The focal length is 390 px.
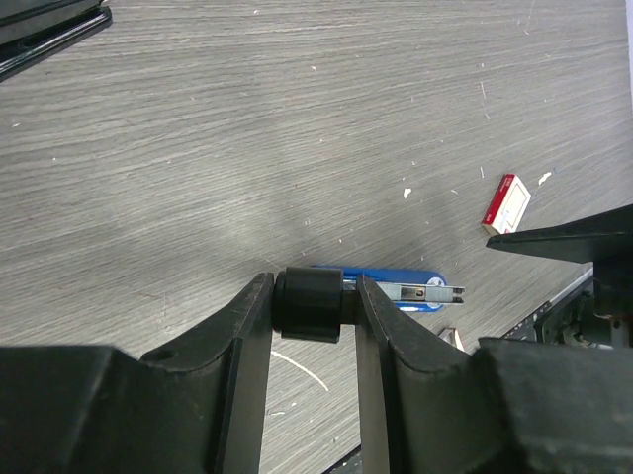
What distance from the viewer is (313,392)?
297mm

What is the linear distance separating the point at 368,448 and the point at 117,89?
0.724ft

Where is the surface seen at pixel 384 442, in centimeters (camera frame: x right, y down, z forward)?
(1.4, 4.1, 7.7)

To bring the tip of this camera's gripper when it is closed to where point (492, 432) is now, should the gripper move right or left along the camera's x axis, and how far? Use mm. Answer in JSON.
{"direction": "right", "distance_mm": 20}

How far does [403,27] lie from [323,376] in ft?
0.983

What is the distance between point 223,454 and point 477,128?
0.396 meters

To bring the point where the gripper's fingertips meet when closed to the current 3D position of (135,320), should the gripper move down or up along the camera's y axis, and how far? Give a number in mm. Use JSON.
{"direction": "down", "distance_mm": 31}

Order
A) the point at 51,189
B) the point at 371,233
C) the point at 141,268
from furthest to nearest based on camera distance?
the point at 371,233 → the point at 141,268 → the point at 51,189

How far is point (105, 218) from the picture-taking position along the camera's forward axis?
21.6 cm

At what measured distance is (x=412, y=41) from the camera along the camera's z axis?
1.110 feet

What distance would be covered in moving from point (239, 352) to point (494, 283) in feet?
1.297

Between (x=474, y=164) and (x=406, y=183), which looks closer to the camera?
(x=406, y=183)

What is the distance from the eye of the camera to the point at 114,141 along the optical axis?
21.7 centimetres

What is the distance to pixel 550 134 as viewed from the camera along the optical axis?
1.544ft

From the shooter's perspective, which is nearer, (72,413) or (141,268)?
(72,413)

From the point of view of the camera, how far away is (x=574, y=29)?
491 mm

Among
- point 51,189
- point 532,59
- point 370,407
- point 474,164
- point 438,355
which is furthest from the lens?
point 532,59

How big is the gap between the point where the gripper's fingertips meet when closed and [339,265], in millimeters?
157

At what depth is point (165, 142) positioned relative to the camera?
0.232m

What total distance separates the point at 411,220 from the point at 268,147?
0.492 feet

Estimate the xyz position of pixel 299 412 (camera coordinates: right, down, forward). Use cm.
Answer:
(-1.3, 13.1, 29.1)

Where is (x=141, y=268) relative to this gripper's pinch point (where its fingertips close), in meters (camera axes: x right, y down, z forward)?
(-0.101, 0.001, 0.078)

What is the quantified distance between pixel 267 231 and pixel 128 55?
0.440ft

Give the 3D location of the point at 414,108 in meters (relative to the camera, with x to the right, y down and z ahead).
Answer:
(0.087, -0.116, 0.343)

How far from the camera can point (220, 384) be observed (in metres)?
0.069

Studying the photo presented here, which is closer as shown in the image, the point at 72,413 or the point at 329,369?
the point at 72,413

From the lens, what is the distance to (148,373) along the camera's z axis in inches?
1.69
